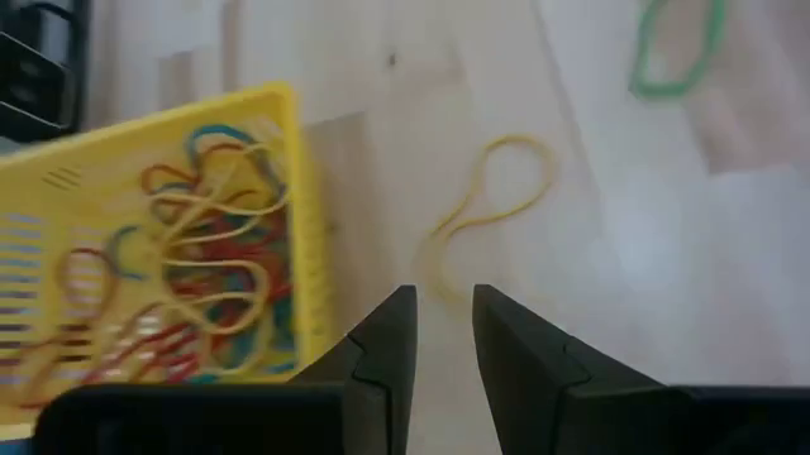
Prompt: Relative to where the hand is now, is the shallow yellow plastic bin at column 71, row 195 left or right?
Response: left

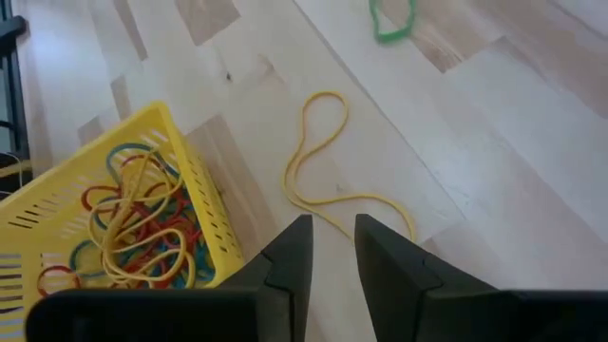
Prompt: Relative to where the hand is now, is the shallow yellow plastic bin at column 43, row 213 left or right?
Response: left

